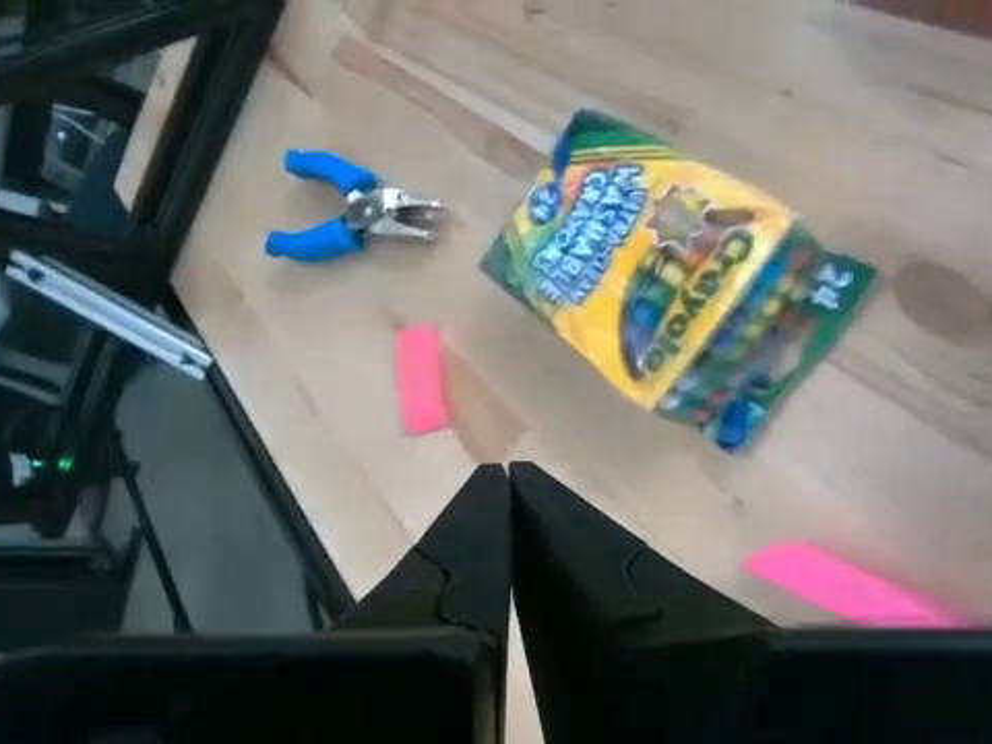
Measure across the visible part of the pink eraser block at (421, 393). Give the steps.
Real span: about 5.2 cm
Edge pixels: (415, 325), (425, 432)
Span in the image = sqrt((425 - 415)^2 + (432 - 325)^2) = 107 px
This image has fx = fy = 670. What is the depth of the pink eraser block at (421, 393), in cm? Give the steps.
Distance = focal length * real span / span in the image = 670 * 5.2 / 107 = 32.6 cm
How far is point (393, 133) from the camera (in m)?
0.359
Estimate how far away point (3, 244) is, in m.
0.445
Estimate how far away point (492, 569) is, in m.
0.069
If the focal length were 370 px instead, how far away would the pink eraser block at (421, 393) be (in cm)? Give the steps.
Distance = focal length * real span / span in the image = 370 * 5.2 / 107 = 18.0 cm
